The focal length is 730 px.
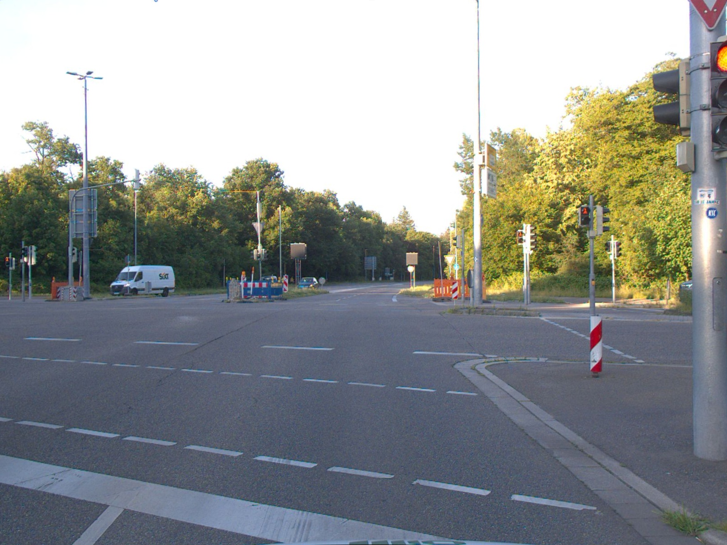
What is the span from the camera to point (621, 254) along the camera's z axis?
48.9m

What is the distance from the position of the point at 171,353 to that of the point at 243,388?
4.60 metres

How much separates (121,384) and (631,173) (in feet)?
154

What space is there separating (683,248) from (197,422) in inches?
1569

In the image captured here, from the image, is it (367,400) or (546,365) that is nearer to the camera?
(367,400)

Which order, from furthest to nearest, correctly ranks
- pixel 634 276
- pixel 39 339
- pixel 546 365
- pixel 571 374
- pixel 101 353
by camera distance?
pixel 634 276 → pixel 39 339 → pixel 101 353 → pixel 546 365 → pixel 571 374

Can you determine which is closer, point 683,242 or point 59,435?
point 59,435

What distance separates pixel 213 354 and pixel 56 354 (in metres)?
2.87

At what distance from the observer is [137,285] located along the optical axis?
60323 mm

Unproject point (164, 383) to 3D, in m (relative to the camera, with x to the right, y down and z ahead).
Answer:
(-2.66, 1.41, 9.81)

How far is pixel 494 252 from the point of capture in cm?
6020

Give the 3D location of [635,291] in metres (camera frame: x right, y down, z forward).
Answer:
(15.97, 1.06, 42.95)

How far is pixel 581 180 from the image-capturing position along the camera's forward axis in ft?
190

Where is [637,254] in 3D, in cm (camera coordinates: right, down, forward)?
(1736, -110, 4635)

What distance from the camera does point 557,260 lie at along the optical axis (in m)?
56.5

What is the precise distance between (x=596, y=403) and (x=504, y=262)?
173 feet

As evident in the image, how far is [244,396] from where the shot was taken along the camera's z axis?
882 centimetres

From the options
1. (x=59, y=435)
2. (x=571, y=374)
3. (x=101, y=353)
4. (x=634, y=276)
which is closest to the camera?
(x=59, y=435)

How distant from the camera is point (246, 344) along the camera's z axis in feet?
48.6

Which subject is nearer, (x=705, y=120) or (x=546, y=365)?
(x=705, y=120)

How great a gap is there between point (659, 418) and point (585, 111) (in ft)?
205

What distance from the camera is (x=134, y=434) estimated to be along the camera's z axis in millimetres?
6837

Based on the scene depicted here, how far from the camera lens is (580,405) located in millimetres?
8155
